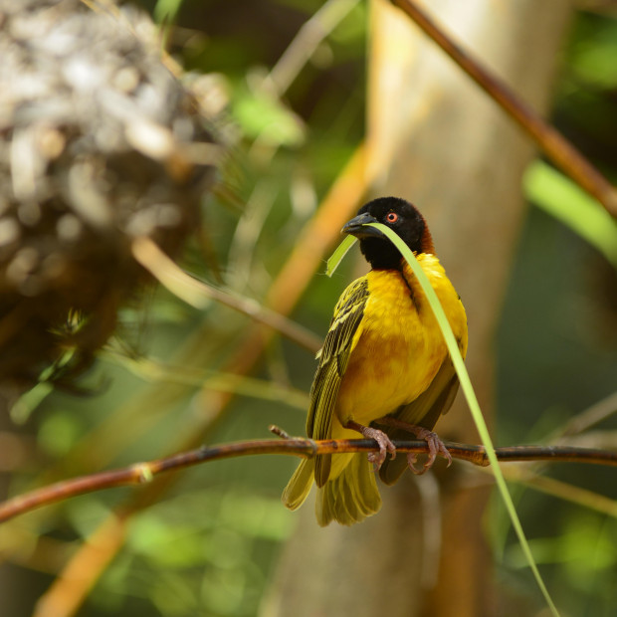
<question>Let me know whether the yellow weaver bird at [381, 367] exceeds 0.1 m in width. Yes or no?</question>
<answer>no</answer>
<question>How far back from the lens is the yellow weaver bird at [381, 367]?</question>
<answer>I'd say 50.0 cm.</answer>
